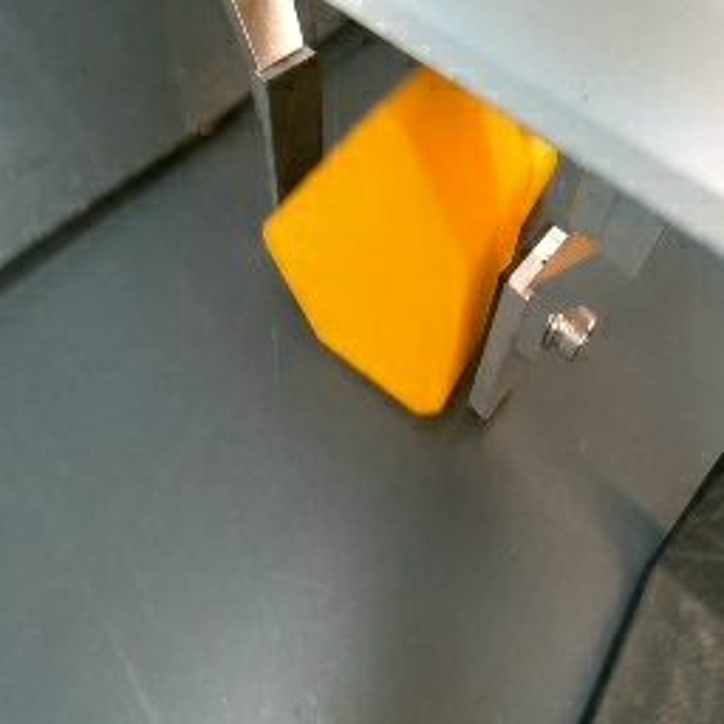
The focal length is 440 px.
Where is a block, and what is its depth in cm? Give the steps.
Pixel: (397, 241)
Edge pixels: (321, 168), (493, 287)
Apparent size = √((493 − 321)² + (287 − 168)²) = 209 px
Real size ≈ 5.0 cm
Distance from the camera = focal length × real size ÷ apparent size = 440 × 5.0 ÷ 209 = 10.5 cm
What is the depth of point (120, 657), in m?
0.109
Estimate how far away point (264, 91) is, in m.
0.139
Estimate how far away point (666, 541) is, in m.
0.108
